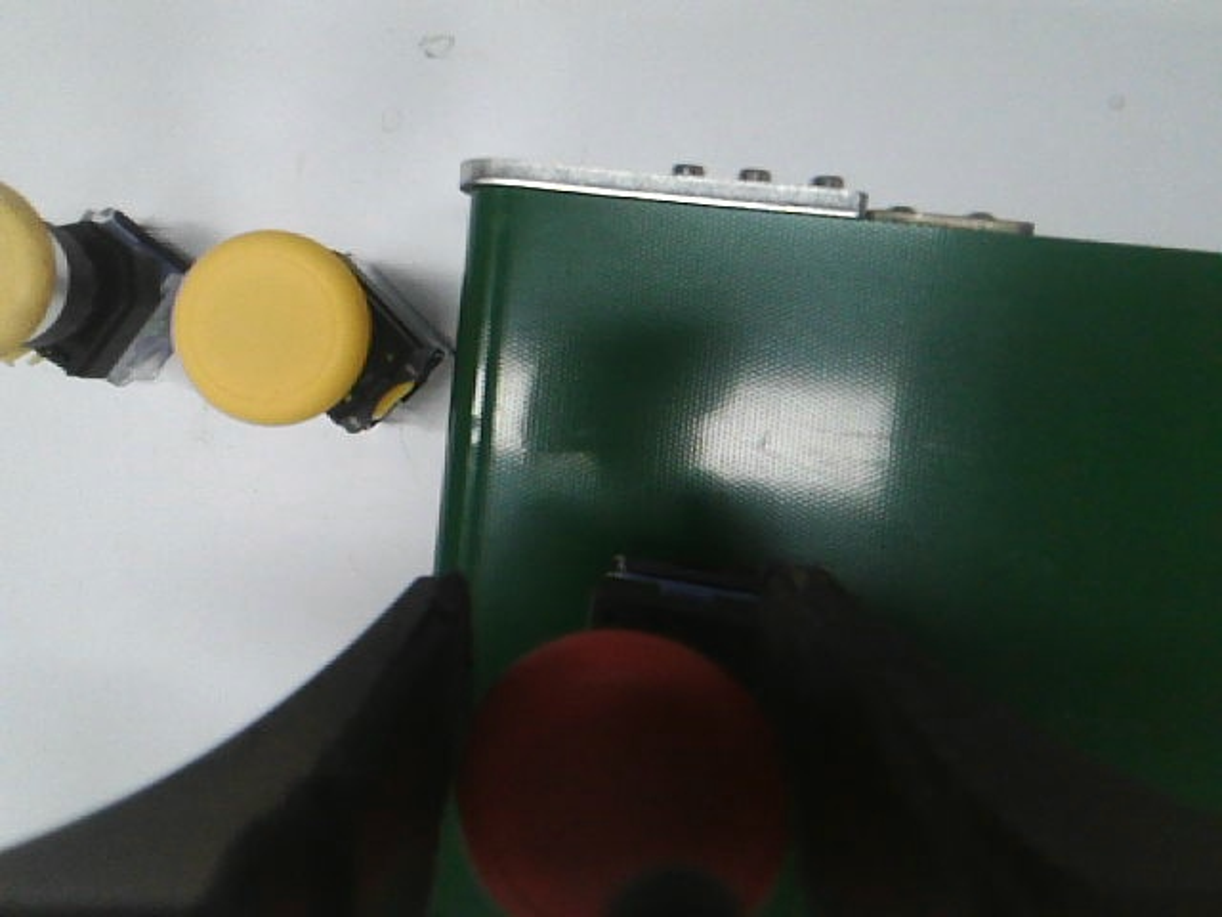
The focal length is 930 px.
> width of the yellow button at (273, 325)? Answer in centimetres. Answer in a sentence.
The span of the yellow button at (273, 325) from edge to edge is 3.9 centimetres.
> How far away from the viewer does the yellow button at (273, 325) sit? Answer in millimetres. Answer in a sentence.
The distance from the camera to the yellow button at (273, 325) is 185 millimetres.
